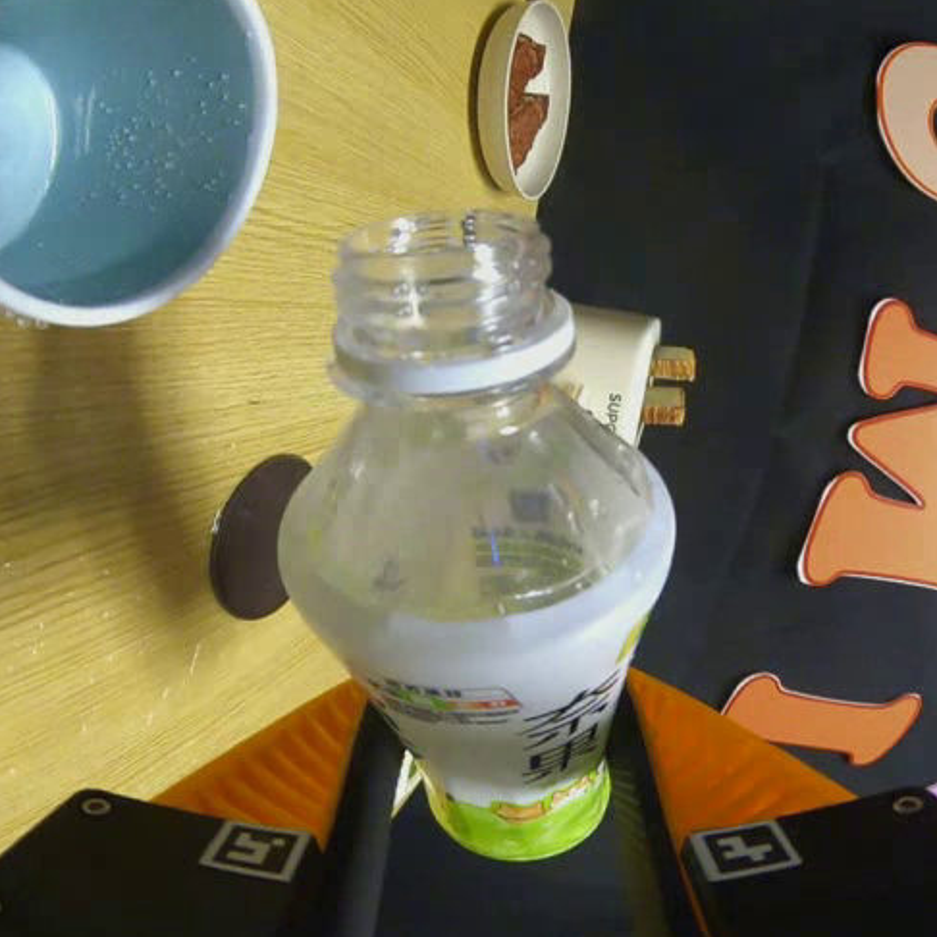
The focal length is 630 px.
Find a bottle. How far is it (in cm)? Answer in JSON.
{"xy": [479, 513], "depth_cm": 8.2}
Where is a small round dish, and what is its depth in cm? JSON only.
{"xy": [531, 172], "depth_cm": 56.7}
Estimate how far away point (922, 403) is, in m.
0.582
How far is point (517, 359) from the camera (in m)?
0.076
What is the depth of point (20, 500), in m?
0.188
